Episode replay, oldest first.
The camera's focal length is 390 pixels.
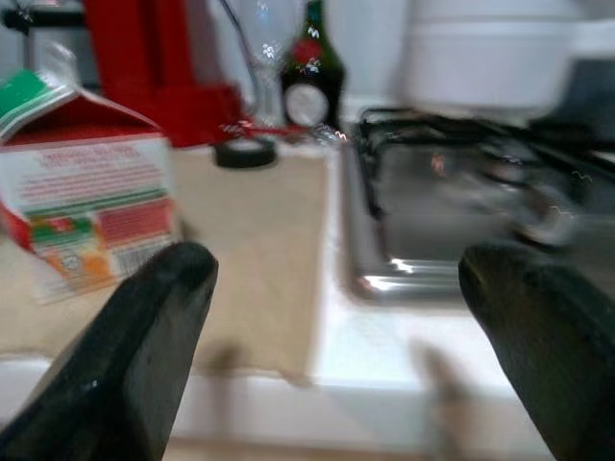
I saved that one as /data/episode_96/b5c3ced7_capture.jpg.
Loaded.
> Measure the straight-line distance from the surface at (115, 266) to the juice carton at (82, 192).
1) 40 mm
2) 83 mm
1
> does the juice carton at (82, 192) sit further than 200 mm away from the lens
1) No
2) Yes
1
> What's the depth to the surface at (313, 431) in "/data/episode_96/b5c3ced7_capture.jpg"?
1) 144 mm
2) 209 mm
1
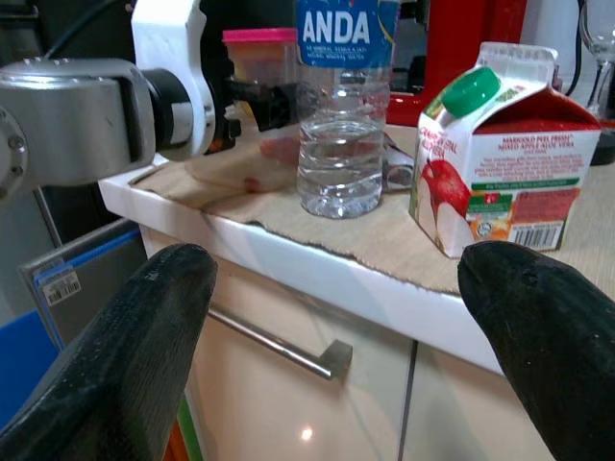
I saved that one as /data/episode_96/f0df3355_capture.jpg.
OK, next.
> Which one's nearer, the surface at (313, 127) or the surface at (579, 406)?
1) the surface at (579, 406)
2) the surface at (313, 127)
1
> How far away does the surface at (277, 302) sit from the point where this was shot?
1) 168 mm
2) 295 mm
2
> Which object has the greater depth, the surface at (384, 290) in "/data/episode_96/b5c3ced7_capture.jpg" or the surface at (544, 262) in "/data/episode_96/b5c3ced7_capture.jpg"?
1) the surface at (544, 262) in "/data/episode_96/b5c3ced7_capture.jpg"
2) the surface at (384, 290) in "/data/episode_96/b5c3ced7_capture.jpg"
2
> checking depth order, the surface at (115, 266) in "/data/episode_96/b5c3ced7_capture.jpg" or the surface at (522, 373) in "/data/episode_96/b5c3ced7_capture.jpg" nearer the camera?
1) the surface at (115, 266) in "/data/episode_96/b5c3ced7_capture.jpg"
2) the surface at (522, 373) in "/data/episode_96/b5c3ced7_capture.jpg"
2
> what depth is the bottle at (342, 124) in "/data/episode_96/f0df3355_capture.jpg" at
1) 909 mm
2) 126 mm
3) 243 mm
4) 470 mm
3
